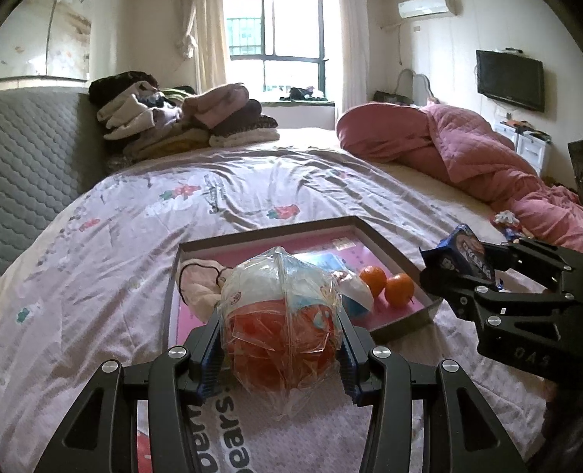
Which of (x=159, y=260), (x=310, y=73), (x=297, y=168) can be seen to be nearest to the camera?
(x=159, y=260)

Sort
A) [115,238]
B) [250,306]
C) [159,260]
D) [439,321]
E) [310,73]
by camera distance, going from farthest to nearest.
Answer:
[310,73] → [115,238] → [159,260] → [439,321] → [250,306]

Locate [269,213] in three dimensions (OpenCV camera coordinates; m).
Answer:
(-0.045, -0.047, 0.481)

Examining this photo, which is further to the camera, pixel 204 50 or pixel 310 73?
pixel 310 73

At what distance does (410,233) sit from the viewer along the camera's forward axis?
390 mm

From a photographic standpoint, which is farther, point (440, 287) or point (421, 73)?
point (421, 73)

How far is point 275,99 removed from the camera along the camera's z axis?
2705 millimetres

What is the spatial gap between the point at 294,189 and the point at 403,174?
0.407 metres

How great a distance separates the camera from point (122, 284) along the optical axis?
283 millimetres

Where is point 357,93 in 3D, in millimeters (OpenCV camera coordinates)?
(851, -1826, 2560)

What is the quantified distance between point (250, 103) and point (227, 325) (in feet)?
4.180

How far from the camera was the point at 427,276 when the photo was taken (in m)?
0.137

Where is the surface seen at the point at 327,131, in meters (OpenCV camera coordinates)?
(0.246, -0.717, 1.506)

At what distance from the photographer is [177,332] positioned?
0.228 metres

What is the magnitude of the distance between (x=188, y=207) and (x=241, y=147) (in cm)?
66.0

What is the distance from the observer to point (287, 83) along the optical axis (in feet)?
9.880

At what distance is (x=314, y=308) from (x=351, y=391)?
33 millimetres

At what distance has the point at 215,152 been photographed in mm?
904

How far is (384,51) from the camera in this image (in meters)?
2.361

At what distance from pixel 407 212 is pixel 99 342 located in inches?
23.25

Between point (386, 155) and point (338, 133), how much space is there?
0.807 feet

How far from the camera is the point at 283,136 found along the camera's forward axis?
1307 mm

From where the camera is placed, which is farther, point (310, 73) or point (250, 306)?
point (310, 73)
